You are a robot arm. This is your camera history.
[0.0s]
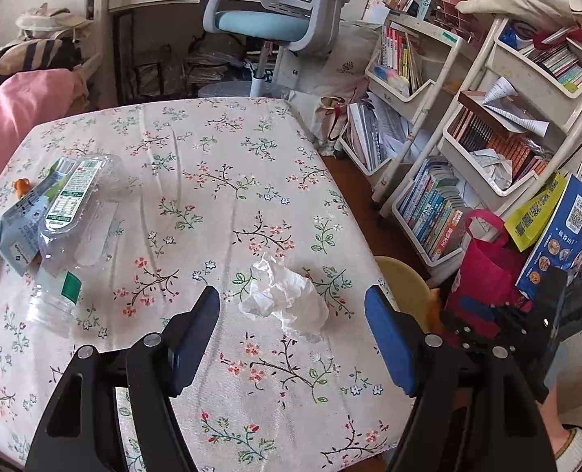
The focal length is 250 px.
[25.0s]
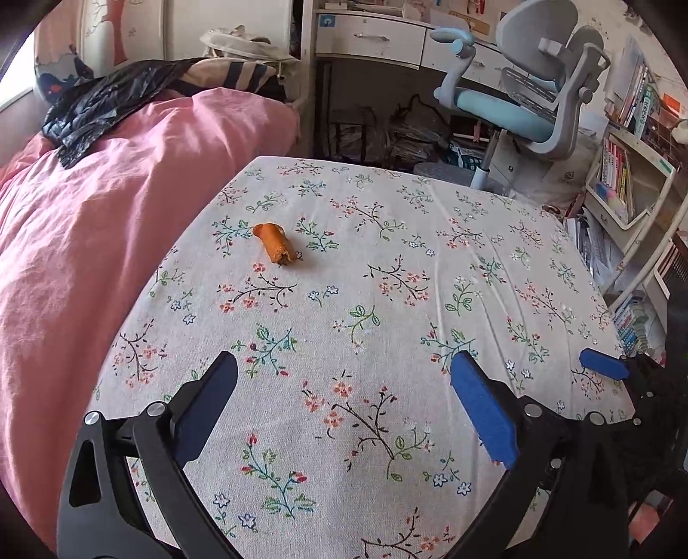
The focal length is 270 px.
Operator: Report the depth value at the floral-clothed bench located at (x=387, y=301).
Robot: 19.7 cm
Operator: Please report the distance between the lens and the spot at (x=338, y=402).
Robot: 14.4 cm
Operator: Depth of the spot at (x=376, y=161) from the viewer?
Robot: 127.3 cm
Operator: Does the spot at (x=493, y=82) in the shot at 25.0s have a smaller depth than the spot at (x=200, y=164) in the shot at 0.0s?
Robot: no
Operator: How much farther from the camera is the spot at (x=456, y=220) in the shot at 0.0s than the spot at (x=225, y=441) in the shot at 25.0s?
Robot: 52.1 cm
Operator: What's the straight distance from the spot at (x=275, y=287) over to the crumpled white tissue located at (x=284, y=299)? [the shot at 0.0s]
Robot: 1.1 cm
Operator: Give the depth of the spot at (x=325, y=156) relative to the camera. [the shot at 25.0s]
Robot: 124.7 cm
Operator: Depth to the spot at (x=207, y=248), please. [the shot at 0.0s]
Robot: 20.8 cm
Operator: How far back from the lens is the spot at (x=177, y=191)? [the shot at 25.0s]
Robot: 24.2 cm
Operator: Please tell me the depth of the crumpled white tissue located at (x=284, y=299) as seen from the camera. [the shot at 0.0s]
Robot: 17.6 cm
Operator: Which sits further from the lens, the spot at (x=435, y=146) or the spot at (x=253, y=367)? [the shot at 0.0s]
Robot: the spot at (x=435, y=146)
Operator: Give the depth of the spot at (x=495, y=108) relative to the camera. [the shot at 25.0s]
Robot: 48.7 cm
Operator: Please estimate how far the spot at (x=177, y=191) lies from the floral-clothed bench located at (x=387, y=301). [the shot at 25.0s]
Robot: 24.8 cm
